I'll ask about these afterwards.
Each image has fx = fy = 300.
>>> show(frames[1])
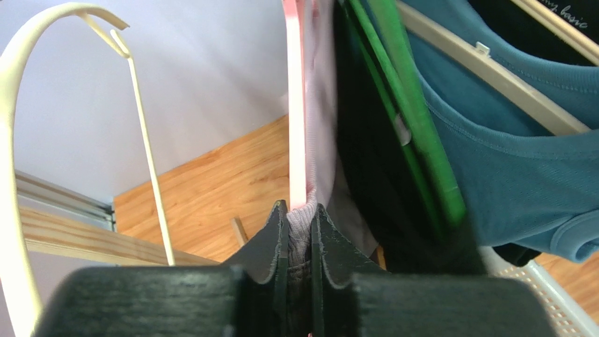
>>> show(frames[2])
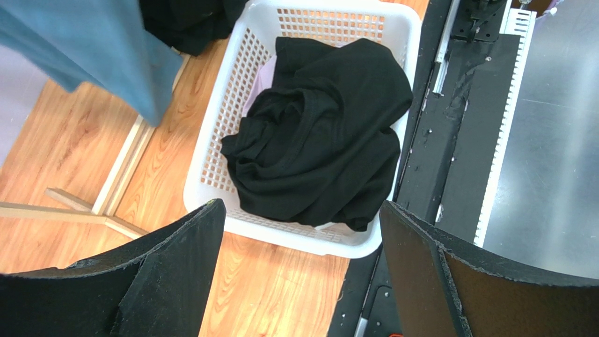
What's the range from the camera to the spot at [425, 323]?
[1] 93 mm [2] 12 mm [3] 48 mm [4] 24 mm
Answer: 1
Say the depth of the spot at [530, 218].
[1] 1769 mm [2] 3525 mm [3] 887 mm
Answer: 3
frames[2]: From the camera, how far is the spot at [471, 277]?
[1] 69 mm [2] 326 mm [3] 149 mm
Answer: 1
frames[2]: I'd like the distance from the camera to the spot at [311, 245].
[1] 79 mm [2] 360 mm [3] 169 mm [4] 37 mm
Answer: 2
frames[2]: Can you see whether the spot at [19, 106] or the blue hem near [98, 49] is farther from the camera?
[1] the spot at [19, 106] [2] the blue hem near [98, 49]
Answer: 1
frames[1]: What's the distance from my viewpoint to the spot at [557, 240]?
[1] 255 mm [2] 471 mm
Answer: 1
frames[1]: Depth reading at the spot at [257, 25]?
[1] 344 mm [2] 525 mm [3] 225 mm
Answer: 2
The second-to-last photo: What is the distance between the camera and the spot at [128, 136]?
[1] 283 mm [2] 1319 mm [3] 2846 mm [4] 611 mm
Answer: 4
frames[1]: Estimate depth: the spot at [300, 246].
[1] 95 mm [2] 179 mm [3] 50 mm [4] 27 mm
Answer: 1
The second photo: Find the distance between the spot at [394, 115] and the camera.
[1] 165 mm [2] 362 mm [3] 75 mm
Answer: 2
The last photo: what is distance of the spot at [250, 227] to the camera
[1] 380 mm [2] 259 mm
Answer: 1
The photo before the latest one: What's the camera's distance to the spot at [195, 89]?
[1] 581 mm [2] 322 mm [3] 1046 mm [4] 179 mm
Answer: 1
